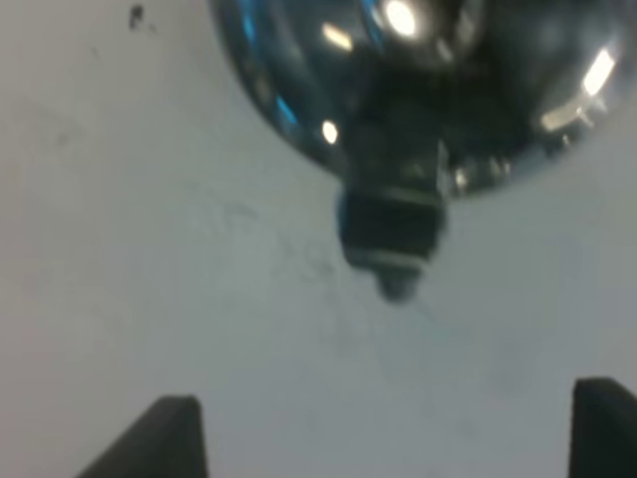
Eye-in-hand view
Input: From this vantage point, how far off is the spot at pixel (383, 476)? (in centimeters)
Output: 25.9cm
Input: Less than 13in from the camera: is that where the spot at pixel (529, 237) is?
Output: yes
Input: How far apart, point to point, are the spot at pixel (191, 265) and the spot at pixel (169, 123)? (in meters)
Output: 0.045m
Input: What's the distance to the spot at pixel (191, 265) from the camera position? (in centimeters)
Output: 24.9cm
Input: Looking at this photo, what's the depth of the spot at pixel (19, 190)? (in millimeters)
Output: 254mm
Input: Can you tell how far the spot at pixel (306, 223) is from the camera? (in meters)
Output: 0.237m
